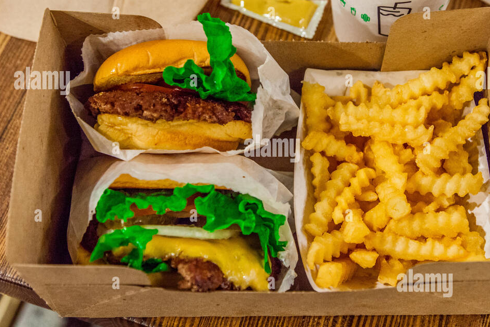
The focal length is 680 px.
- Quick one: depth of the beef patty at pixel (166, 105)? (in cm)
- The depth is 41.0 centimeters.
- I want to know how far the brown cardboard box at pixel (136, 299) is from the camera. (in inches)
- It's about 15.0 inches away.
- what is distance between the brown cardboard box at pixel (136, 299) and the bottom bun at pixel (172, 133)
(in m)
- Roughly 0.101 meters.
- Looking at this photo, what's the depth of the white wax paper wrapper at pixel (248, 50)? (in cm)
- Roughly 44.2 centimeters.
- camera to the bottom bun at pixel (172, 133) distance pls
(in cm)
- The bottom bun at pixel (172, 133) sits about 41.5 centimeters away.
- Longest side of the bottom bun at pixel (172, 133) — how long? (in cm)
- It comes to about 9.5 centimeters.
